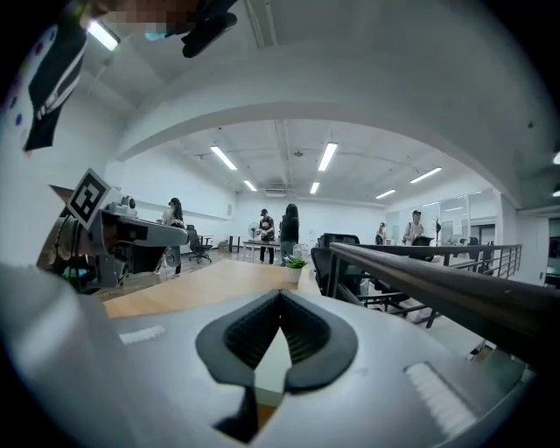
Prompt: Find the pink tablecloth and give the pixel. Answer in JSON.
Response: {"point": null}

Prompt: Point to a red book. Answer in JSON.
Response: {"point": null}

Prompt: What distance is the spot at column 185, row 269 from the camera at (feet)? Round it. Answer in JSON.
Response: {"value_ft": 9}

